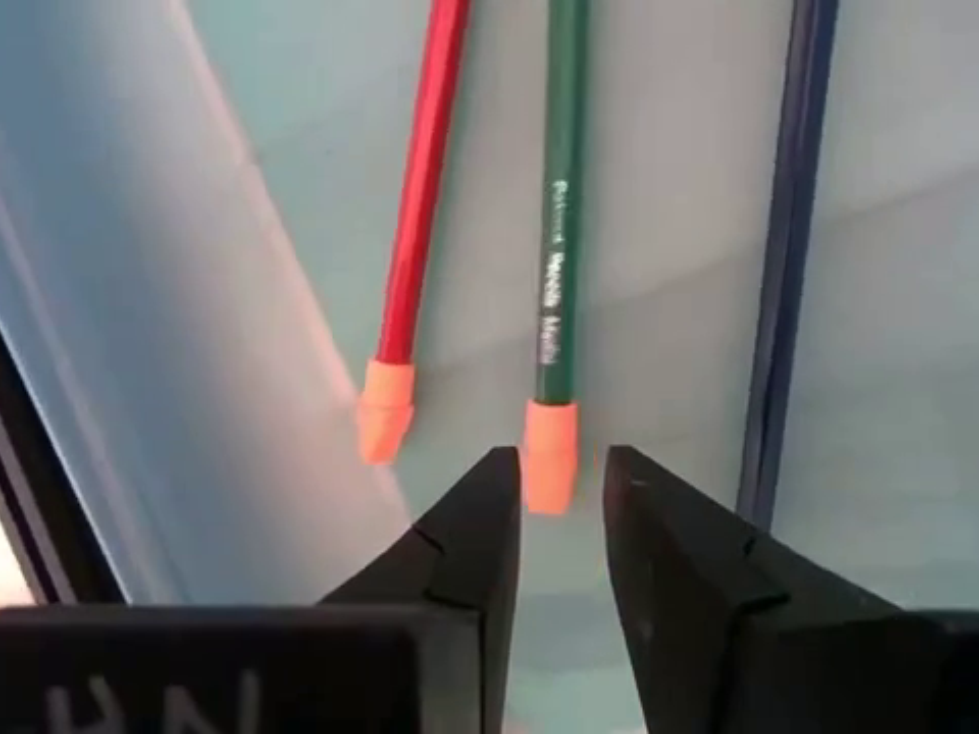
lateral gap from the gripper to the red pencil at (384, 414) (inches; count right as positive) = -1.4
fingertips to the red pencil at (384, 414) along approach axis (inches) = 1.4
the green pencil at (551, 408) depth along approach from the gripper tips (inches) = 1.0
